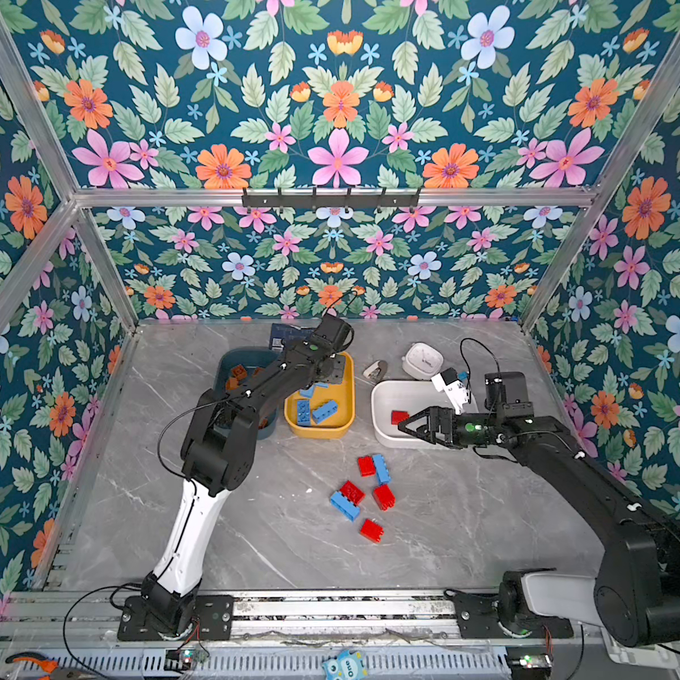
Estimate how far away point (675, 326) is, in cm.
77.6
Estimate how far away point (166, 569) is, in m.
0.639
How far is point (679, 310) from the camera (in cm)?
76.1
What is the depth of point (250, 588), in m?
0.789
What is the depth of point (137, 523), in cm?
87.1
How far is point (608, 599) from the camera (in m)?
0.455
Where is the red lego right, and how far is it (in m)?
(381, 494), 0.881 m
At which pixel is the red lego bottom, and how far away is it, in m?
(369, 529), 0.853 m
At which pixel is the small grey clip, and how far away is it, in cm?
(375, 371), 108.7 cm
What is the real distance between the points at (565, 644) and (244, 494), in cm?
64.7
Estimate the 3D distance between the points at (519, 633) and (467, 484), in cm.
28.0
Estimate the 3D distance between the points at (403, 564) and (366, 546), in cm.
7.7
